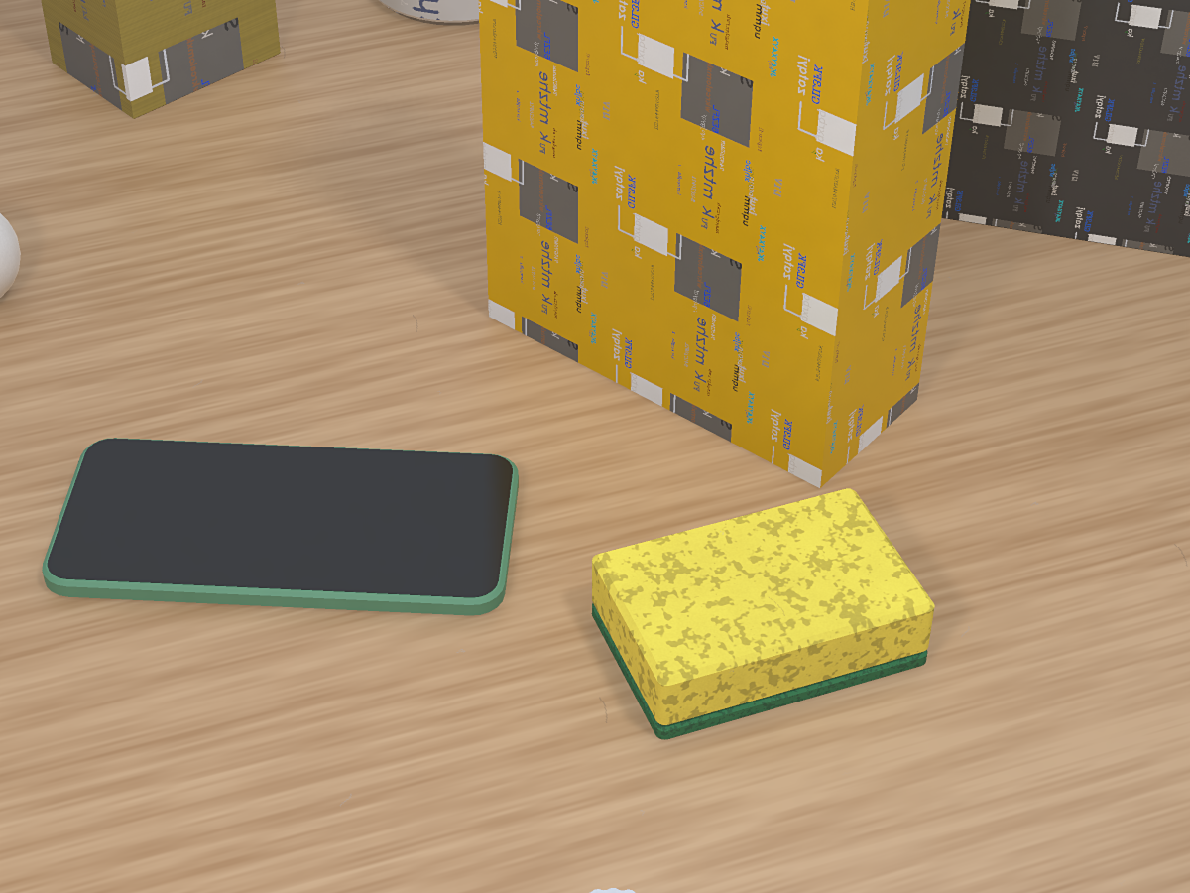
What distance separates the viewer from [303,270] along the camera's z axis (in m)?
0.891

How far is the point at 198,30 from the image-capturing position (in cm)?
97.4

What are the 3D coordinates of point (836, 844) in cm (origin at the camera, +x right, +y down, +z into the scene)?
(7.4, 12.2, 67.3)

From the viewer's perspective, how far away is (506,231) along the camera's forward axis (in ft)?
2.733

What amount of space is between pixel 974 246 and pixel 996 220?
1.7cm

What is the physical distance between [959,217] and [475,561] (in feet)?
0.940

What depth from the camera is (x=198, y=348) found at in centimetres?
85.3

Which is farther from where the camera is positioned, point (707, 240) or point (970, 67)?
point (970, 67)

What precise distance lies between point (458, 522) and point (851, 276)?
160 mm

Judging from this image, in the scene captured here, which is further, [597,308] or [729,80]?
[597,308]

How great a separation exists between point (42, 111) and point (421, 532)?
0.335 m

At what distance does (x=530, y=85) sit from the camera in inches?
30.75

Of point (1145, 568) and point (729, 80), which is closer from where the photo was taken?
point (729, 80)

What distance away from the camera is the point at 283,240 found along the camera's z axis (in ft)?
2.974

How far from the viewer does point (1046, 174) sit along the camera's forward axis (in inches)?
35.16

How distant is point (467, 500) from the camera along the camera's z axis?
0.777 meters

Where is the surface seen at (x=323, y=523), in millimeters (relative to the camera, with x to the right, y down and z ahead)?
(-94, 27, 767)
